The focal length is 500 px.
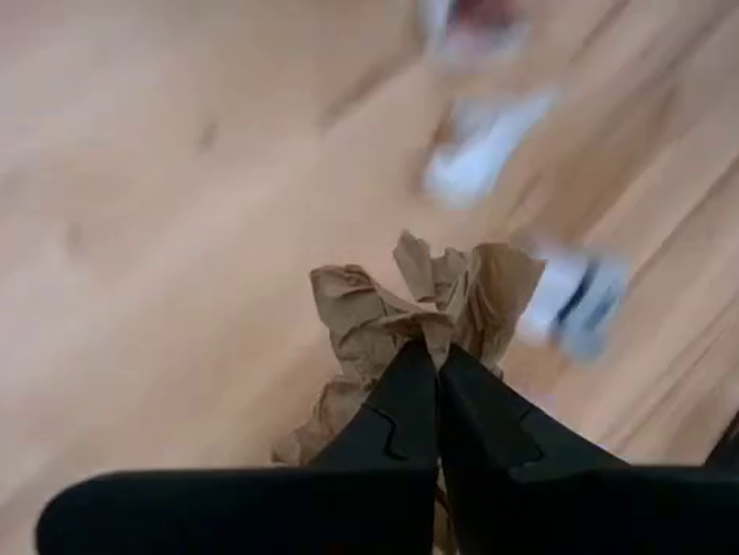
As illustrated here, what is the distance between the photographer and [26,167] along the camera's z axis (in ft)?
0.89

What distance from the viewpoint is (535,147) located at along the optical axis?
35.7 cm

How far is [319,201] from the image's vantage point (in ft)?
1.02

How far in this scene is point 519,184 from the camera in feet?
1.15

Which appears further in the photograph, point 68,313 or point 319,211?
point 319,211

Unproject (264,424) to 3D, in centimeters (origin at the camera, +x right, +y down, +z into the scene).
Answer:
(-6.1, 8.6, 29.1)

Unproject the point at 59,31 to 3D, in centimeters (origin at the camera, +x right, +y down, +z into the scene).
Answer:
(-17.2, -13.6, 28.3)

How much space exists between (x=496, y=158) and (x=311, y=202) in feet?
0.41

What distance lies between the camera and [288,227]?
1.003 ft

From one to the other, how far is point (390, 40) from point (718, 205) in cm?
30.0

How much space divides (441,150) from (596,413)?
0.712 feet

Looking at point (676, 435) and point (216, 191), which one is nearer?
point (216, 191)

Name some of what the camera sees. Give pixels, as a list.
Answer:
- crumpled brown paper wad (425, 295)

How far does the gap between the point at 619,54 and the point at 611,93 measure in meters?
0.04

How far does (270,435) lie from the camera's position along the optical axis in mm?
291

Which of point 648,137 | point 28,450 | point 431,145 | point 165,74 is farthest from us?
point 648,137

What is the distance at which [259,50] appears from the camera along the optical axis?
311 mm

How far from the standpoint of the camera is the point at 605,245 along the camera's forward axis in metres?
0.37
